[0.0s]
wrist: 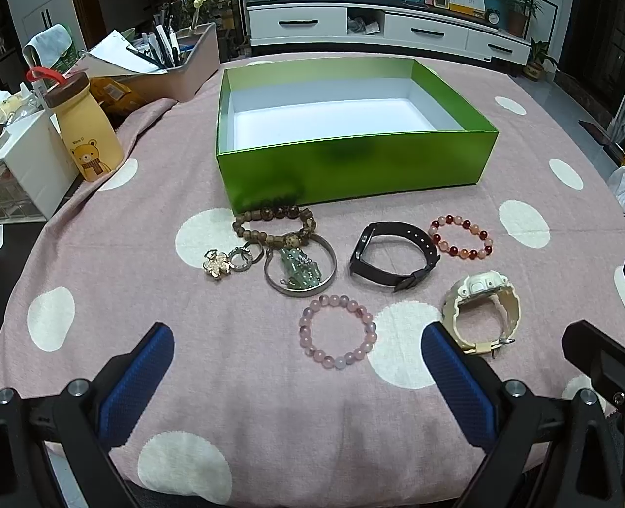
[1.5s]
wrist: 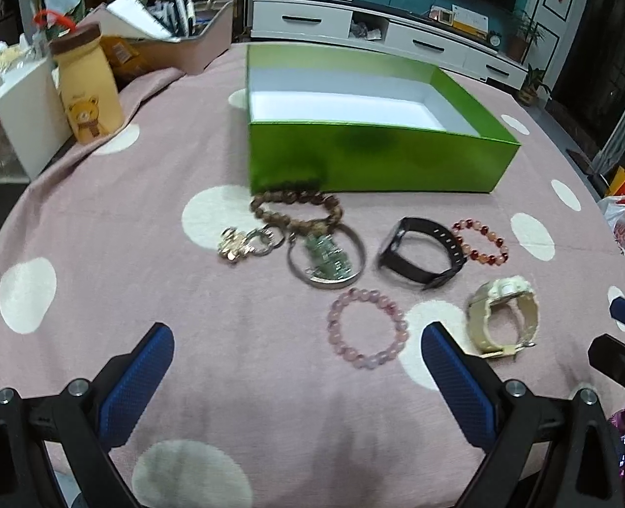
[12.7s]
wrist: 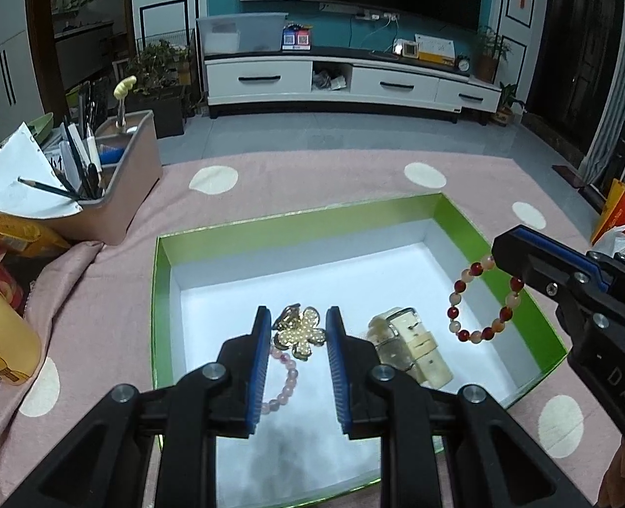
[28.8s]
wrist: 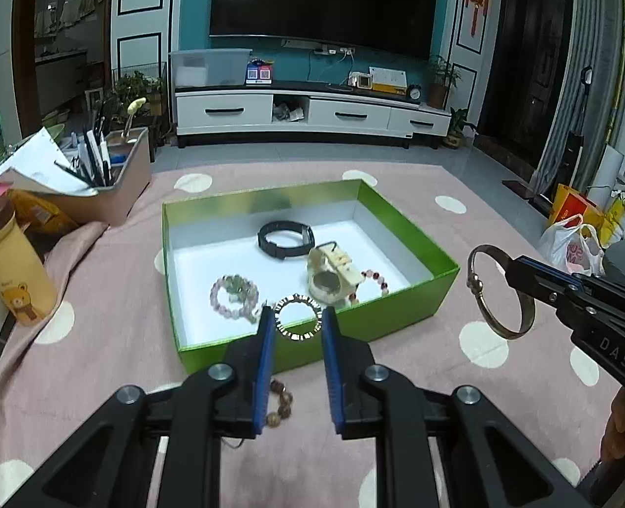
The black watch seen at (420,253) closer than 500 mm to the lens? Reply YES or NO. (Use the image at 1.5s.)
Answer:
YES
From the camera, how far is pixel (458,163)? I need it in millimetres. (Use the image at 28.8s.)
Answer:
2152 mm
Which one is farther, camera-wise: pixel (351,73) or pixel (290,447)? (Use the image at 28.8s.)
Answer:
Pixel (351,73)
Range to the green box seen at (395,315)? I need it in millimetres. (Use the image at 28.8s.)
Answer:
280 mm
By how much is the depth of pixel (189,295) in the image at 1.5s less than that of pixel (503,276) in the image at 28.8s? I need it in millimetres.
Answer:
212 mm
